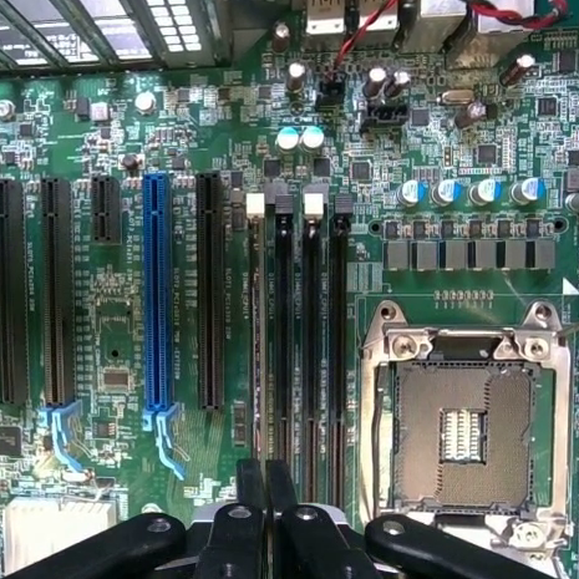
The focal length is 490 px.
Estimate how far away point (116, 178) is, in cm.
19.4
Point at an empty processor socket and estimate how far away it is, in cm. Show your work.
Position in the image: (463, 422)
Edges: (463, 509), (466, 362)
Apparent size = √((466 - 463)² + (509 - 362)²) = 147 px
Real size ≈ 5.7 cm
Distance from the camera = focal length · real size / apparent size = 490 · 5.7 / 147 = 19.0 cm
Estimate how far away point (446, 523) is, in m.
0.186
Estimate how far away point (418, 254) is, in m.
0.181
